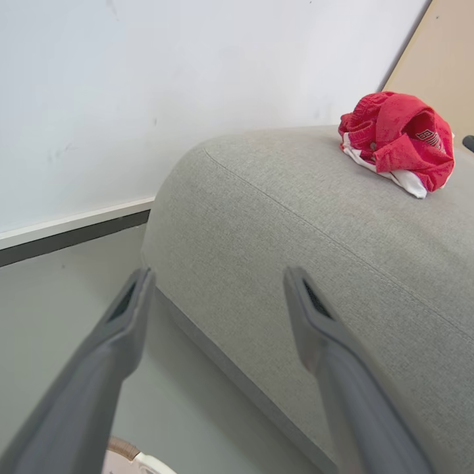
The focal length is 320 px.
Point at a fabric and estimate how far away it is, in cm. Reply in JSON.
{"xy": [399, 133], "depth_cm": 39.7}
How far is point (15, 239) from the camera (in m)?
0.559
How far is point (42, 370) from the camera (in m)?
0.466
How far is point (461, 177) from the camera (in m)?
0.530
